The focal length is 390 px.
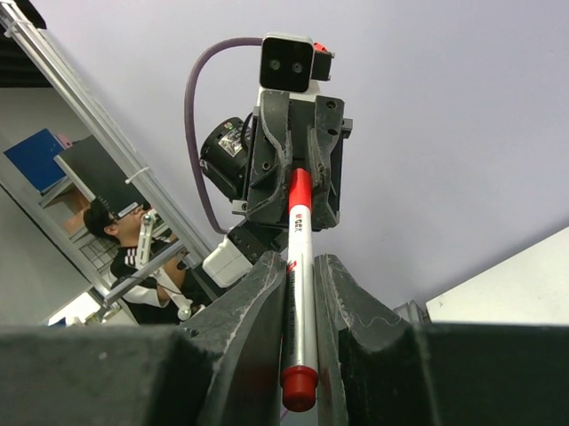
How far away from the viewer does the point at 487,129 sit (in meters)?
0.650

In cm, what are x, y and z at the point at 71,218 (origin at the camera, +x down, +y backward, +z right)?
(4.1, -281.7, -150.4)

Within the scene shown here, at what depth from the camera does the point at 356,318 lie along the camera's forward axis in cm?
7.9

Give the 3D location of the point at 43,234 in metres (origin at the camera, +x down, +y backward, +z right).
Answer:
(0.159, -2.911, -1.758)

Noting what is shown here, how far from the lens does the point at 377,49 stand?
25.39 inches

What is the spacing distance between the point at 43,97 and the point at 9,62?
0.304 metres

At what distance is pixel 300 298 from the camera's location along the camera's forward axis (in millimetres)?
115

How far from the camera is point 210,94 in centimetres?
71.3

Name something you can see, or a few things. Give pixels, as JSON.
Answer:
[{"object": "seated person", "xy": [125, 244]}]

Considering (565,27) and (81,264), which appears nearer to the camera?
(565,27)

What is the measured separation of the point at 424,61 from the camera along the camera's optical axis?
0.636 m

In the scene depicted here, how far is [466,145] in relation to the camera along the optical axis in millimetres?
665

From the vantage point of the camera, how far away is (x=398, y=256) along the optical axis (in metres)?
0.754

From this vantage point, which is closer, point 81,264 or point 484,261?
point 484,261

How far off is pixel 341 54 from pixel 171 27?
1.005ft

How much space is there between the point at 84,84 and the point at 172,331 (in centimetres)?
83.8

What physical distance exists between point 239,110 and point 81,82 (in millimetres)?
295

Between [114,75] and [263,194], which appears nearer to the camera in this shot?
[263,194]
